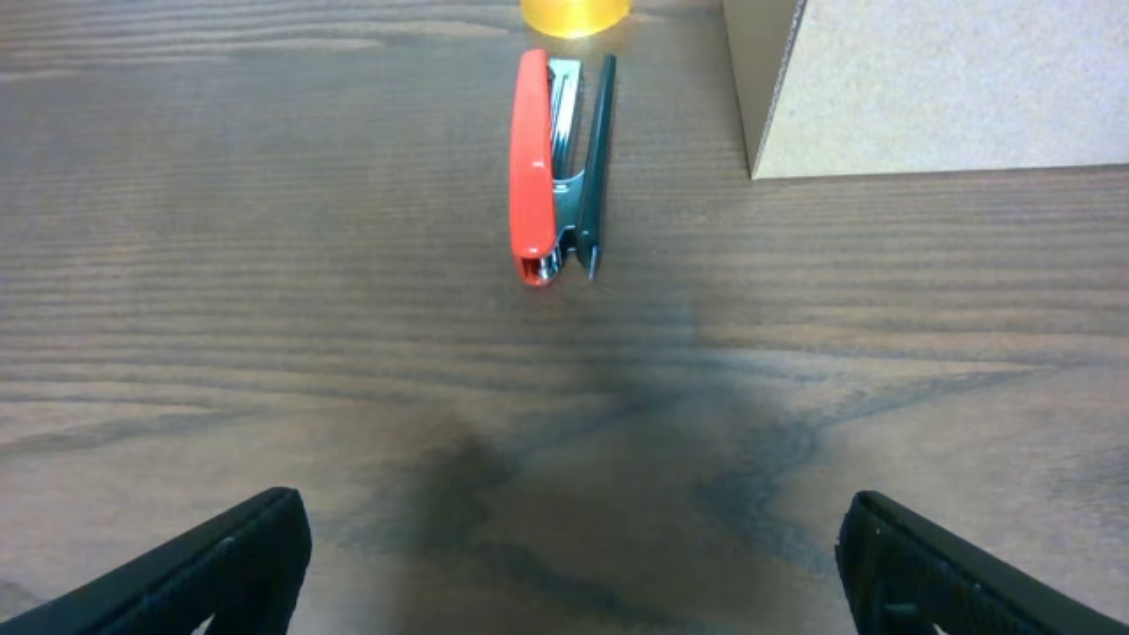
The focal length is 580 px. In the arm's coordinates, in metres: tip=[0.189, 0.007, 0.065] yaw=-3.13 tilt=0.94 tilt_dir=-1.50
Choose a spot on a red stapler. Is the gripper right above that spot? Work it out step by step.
Red stapler: pixel (554, 196)
Where the gripper would land: (586, 560)
Error right in the picture: about -0.009 m
Error up in the picture: about 0.116 m
Picture right, in the arm's axes = (cos(yaw), sin(yaw)) = (cos(-3.13), sin(-3.13)) = (-1.000, -0.012)
Picture up, in the arm's axes = (-sin(yaw), cos(yaw)) = (0.012, -1.000)
Move = error right * picture right + error up * picture up = -0.009 * (-1.000, -0.012) + 0.116 * (0.012, -1.000) = (0.010, -0.116) m
New position = tip + move = (0.189, 0.007) + (0.010, -0.116) = (0.199, -0.109) m
Distance to move = sqrt(0.010^2 + (-0.116)^2) = 0.116 m
Lined up (within 0.02 m)? 0.116 >= 0.02, so no
